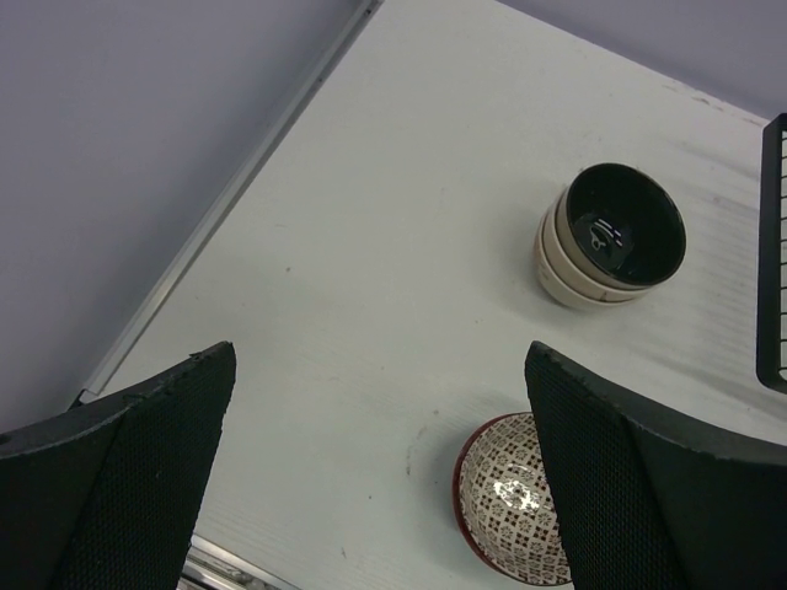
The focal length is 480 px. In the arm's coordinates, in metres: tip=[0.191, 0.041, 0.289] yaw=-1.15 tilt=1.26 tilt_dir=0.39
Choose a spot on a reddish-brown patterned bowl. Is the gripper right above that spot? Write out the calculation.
Reddish-brown patterned bowl: pixel (504, 509)
Where the gripper would land: (353, 462)
Offset right in the picture ≈ 0.118 m
Offset up in the picture ≈ -0.037 m
Picture right, in the arm's axes = (cos(yaw), sin(yaw)) = (cos(-1.15), sin(-1.15)) = (0.408, -0.913)
Picture up, in the arm's axes = (-sin(yaw), cos(yaw)) = (0.913, 0.408)
Move = offset right × picture right + offset up × picture up = 0.118 × (0.408, -0.913) + (-0.037) × (0.913, 0.408) = (0.014, -0.123) m
Goal = tip + move = (0.191, 0.041) + (0.014, -0.123) = (0.205, -0.082) m
Distance to move = √(0.014² + (-0.123)²) = 0.124 m
Lined up (within 0.02 m)? 0.124 ≥ 0.02, so no
